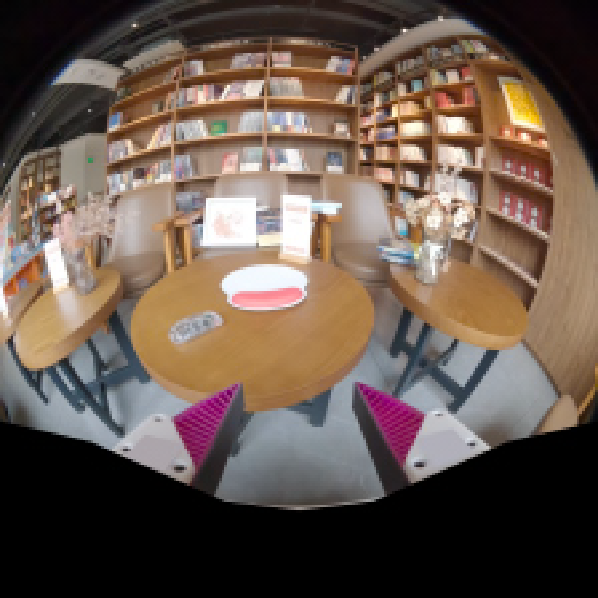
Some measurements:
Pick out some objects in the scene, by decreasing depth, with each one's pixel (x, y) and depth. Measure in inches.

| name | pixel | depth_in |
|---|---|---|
| book | [332, 158] | 80.3 |
| book | [230, 158] | 78.1 |
| book | [220, 126] | 68.3 |
| brown leather chair | [364, 222] | 54.1 |
| brown leather chair | [265, 188] | 49.7 |
| framed picture | [228, 220] | 47.2 |
| brown leather chair | [142, 241] | 46.0 |
| white sign stand | [297, 209] | 27.3 |
| white plate | [268, 276] | 26.3 |
| glass vase | [436, 244] | 24.0 |
| wooden side table | [465, 303] | 22.8 |

